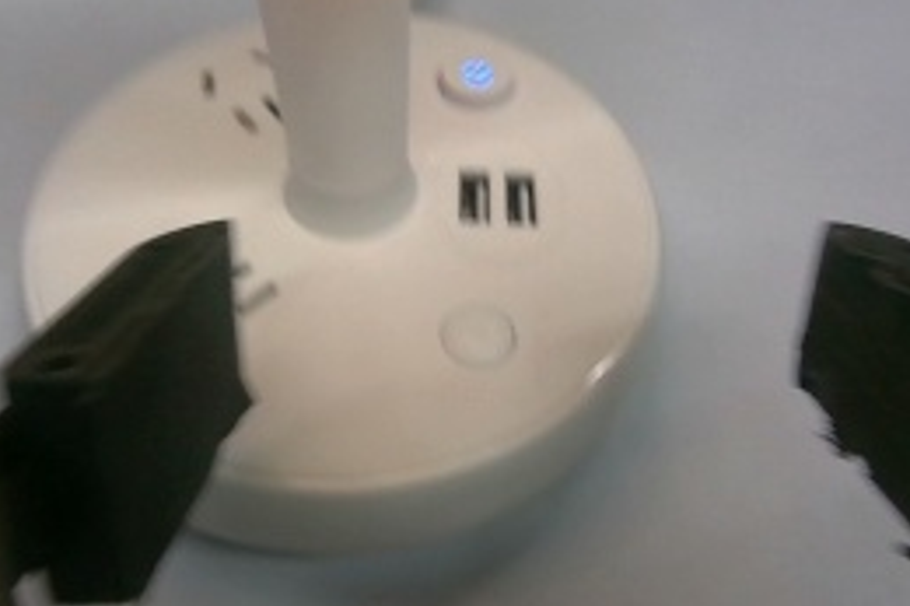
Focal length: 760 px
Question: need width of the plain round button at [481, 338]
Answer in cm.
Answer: 1.2

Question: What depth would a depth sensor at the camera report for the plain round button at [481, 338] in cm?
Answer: 12.5

